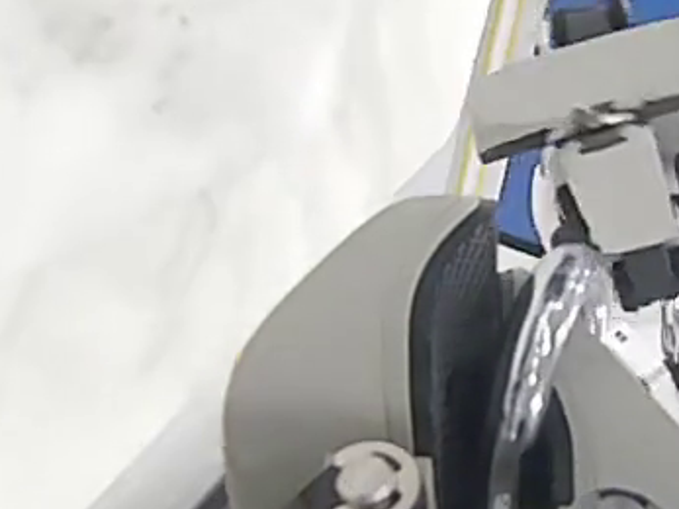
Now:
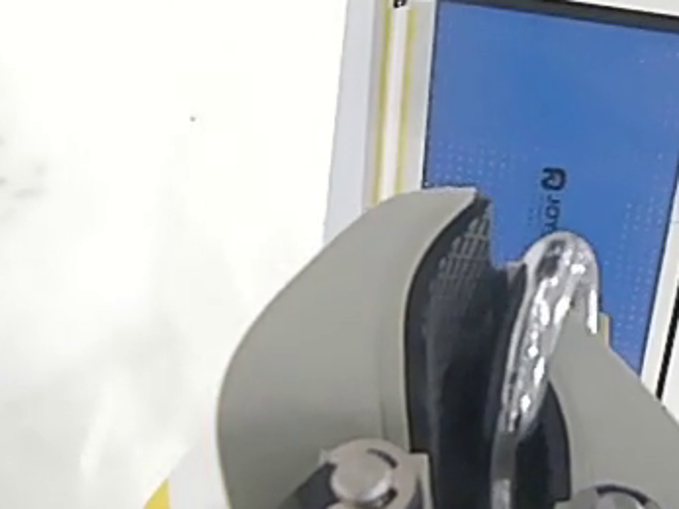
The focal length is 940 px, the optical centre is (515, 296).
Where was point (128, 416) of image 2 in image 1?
[290, 213]
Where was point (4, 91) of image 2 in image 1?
out of view
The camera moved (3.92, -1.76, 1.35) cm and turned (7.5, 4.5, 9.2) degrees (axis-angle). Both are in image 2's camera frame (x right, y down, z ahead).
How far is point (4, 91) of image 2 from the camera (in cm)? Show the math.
Same point in image 1: out of view, so can't triangulate
Depth ≈ 31.6 cm
